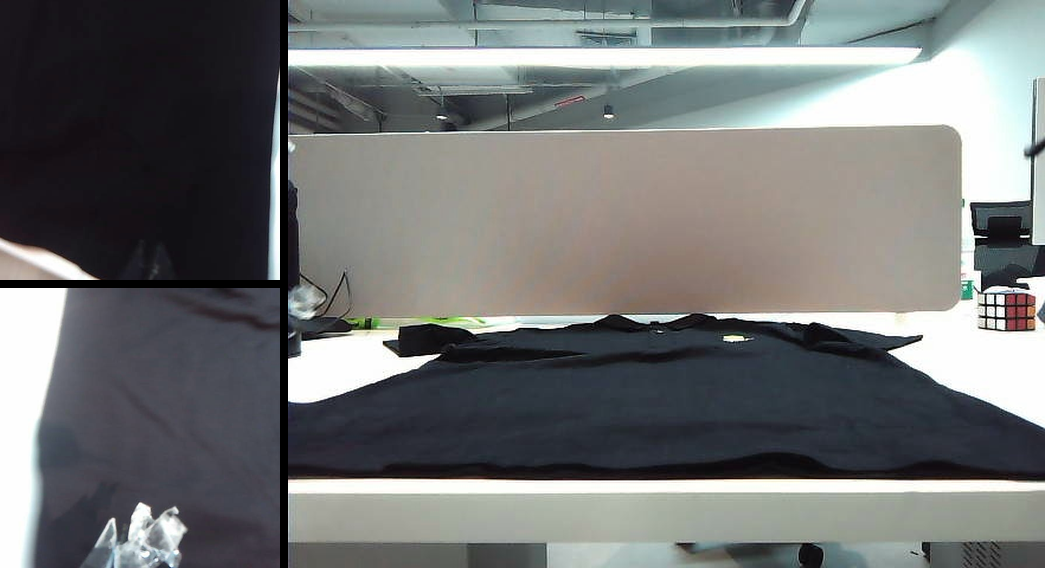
Lateral offset direction of the T-shirt at pixel column 111, row 93 relative to the TCP: left or right?
left
Camera-to-T-shirt at pixel column 111, row 93 range in m? Number only.
0.221
